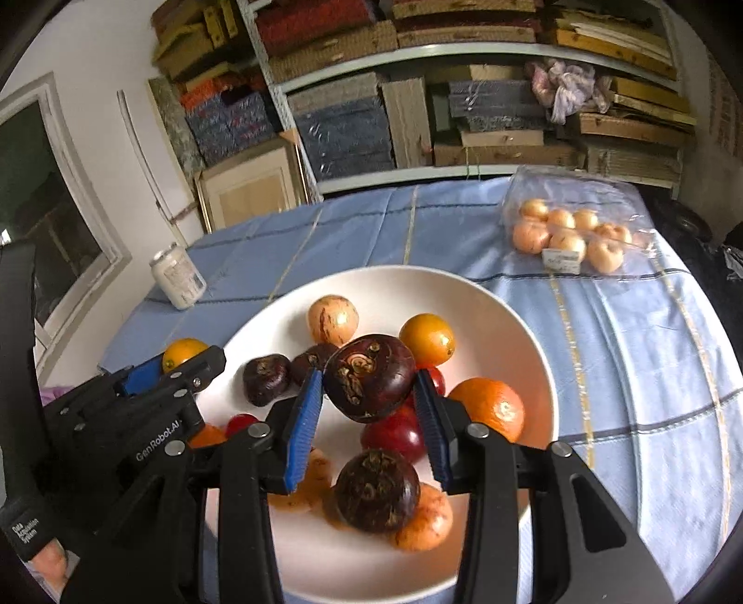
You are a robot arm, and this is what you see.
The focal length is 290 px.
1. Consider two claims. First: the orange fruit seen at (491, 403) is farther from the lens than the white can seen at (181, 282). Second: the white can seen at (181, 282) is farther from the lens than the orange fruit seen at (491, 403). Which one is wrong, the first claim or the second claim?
the first claim
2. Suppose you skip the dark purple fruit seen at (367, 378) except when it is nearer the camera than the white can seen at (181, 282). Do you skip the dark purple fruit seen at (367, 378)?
no
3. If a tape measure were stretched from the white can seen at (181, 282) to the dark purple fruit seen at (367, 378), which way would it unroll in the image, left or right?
right
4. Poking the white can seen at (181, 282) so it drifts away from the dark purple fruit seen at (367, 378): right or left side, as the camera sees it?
right
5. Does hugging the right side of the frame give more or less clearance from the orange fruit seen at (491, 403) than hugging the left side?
less
